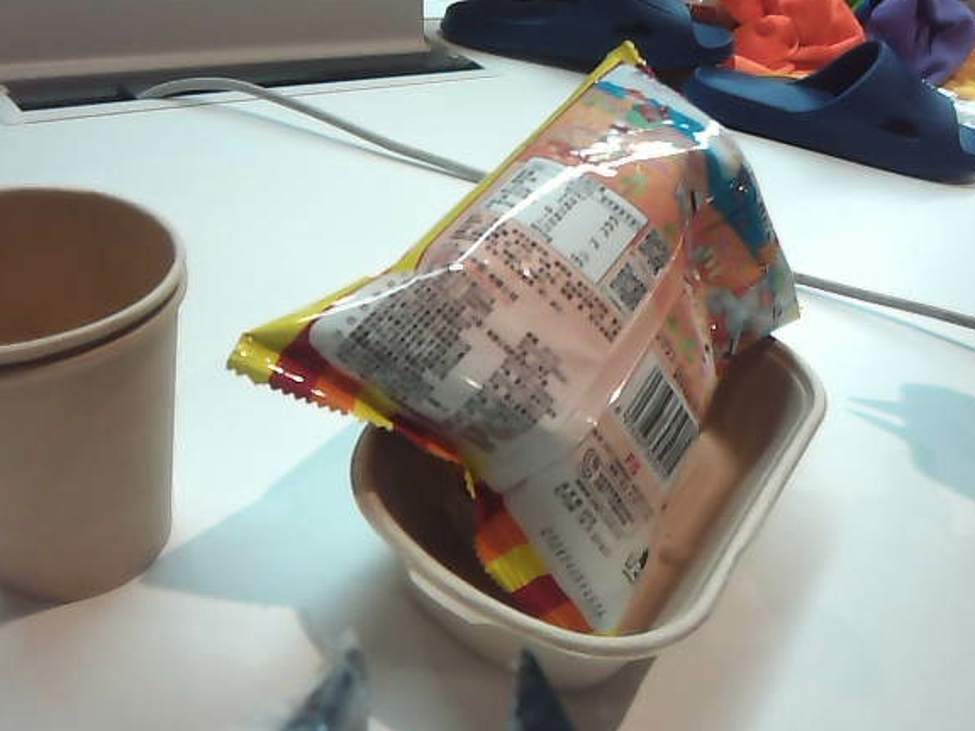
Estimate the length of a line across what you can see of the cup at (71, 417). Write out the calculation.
True size ≈ 11.6 cm
Edge pixels: (71, 190), (71, 601)
Size in the image = 601 - 190 = 411 px
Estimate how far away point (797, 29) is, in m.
0.81
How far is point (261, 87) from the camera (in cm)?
57.3
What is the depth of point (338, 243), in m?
0.41
